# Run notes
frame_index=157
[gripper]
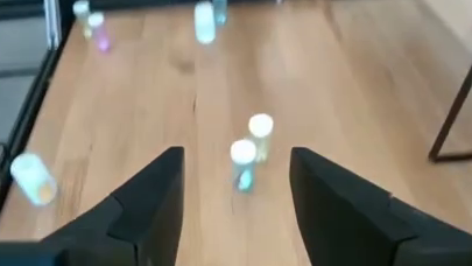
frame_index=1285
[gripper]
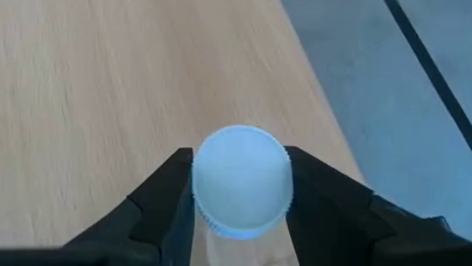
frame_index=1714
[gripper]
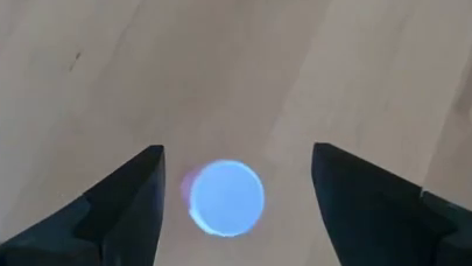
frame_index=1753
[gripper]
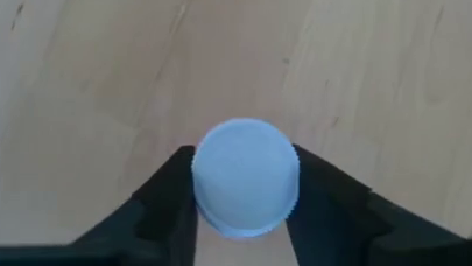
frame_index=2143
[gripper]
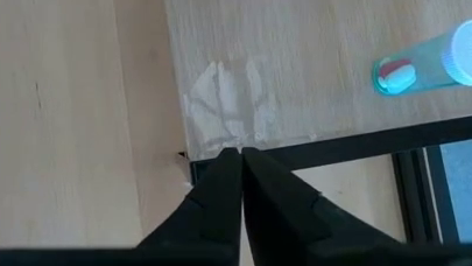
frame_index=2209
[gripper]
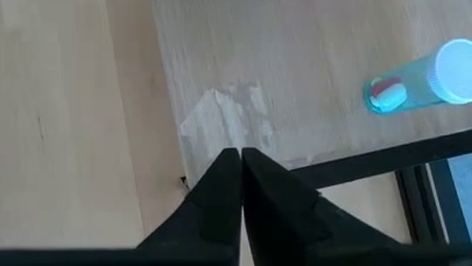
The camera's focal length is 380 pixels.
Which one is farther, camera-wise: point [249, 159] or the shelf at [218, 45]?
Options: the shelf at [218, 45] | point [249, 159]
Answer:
the shelf at [218, 45]
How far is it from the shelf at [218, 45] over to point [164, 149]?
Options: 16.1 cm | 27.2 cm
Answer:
16.1 cm
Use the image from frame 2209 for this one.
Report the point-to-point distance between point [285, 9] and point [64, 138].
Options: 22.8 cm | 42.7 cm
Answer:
22.8 cm
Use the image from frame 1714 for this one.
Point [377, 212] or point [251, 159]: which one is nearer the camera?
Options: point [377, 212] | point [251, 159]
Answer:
point [377, 212]
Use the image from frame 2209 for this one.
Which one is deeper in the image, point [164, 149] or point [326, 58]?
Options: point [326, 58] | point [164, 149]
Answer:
point [164, 149]
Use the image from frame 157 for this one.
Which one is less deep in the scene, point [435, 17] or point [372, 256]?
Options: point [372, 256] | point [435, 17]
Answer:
point [372, 256]
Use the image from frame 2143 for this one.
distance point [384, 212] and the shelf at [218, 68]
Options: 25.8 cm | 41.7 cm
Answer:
25.8 cm
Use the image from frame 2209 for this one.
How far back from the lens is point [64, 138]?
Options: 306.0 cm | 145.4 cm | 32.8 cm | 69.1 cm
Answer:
32.8 cm
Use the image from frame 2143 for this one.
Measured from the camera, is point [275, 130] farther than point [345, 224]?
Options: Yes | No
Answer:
Yes
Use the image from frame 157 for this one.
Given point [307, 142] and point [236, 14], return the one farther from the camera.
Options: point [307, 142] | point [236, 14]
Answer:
point [236, 14]
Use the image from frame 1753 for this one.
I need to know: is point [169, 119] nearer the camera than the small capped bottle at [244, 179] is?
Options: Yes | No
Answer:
No
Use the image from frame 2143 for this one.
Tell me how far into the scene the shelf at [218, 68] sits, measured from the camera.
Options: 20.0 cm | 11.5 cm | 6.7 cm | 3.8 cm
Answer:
20.0 cm
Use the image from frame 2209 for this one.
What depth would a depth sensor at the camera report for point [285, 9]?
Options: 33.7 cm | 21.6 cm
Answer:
21.6 cm
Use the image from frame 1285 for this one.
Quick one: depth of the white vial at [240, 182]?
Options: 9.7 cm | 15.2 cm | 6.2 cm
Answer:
9.7 cm
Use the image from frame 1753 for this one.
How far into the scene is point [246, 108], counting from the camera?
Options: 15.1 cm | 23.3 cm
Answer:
15.1 cm
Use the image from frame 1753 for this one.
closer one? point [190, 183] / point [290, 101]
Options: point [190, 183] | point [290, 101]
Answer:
point [190, 183]
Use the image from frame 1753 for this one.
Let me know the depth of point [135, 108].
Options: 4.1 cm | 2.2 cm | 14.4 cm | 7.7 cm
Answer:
14.4 cm
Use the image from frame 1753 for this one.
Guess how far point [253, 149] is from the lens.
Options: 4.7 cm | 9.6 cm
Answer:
9.6 cm
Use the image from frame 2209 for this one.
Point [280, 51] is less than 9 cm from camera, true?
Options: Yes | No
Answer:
No
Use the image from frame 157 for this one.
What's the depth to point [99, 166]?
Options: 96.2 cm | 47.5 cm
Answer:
47.5 cm
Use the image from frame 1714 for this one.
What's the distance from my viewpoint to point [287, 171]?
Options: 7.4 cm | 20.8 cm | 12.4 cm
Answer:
20.8 cm
